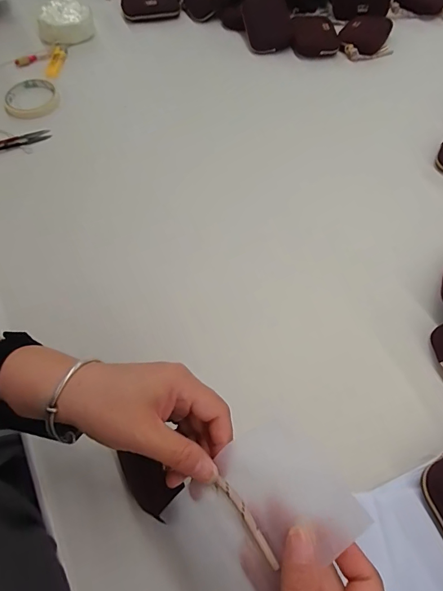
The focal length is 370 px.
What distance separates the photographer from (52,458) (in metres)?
0.40

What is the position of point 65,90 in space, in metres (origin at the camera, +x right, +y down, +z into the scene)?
(-0.293, -0.389, 0.689)

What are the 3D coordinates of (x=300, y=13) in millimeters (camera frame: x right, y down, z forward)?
(167, -594, 735)

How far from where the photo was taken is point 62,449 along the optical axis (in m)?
0.40

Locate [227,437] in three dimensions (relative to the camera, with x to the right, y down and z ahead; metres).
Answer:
(0.005, 0.097, 0.272)

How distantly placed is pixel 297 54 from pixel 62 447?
0.75 m

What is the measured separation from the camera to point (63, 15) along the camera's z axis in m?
0.70

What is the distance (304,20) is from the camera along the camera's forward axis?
71.3 centimetres

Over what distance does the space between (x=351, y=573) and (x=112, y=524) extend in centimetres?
24.7

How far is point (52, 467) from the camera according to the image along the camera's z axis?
40.2 centimetres

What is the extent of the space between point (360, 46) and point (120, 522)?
0.85m

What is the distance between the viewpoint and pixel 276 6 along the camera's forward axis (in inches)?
27.44

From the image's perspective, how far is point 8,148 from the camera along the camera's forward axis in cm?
58.9

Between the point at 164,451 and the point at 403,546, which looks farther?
the point at 403,546

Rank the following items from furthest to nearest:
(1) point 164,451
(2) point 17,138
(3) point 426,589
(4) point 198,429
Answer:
(2) point 17,138
(3) point 426,589
(4) point 198,429
(1) point 164,451

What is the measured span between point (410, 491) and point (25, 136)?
69.9 cm

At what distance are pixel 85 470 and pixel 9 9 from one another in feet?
2.97

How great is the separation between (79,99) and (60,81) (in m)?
0.04

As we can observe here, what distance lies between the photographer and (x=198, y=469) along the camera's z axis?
0.26 meters

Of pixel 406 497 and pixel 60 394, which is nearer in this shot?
pixel 60 394

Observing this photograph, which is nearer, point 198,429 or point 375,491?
point 198,429

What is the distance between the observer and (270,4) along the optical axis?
700 mm

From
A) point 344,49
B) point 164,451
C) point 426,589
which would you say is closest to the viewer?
point 164,451
